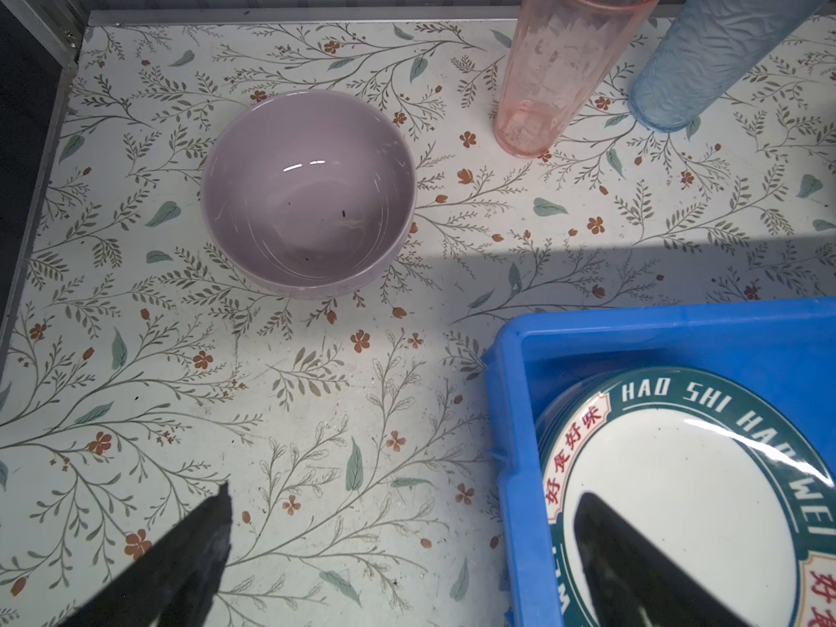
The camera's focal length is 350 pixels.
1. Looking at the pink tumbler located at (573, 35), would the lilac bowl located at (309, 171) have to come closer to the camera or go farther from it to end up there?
Closer
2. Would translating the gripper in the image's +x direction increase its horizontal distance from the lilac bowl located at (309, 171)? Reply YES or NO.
YES
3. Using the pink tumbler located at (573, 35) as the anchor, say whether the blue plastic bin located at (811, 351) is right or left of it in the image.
Right
